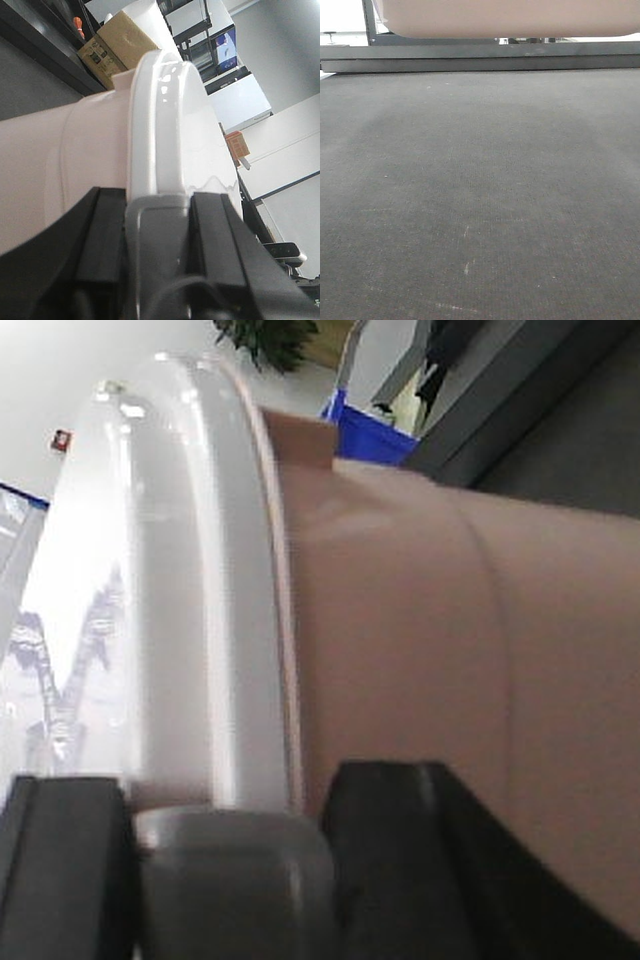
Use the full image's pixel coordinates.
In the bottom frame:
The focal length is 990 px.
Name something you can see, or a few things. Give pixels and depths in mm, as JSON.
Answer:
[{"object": "bin", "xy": [582, 688], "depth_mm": 154}]

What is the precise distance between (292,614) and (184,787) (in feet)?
0.096

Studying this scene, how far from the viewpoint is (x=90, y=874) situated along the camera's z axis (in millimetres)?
91

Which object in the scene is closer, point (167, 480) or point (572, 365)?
point (167, 480)

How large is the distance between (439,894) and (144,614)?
4.8 centimetres

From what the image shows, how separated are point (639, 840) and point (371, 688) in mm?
49

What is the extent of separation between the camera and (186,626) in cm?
11.7

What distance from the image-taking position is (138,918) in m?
0.100

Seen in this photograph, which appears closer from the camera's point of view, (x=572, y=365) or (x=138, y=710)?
(x=138, y=710)

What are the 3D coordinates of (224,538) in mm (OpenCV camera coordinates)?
(-12, -13, 124)

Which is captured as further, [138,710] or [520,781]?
[520,781]

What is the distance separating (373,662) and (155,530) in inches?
1.34

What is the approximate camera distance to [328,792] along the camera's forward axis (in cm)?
11.1

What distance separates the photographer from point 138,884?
10.0 cm

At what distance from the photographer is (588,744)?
15.2 cm

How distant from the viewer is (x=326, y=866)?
10.3 cm

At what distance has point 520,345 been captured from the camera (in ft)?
2.782

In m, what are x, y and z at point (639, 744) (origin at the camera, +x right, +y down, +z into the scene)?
(0.047, 0.015, 0.155)
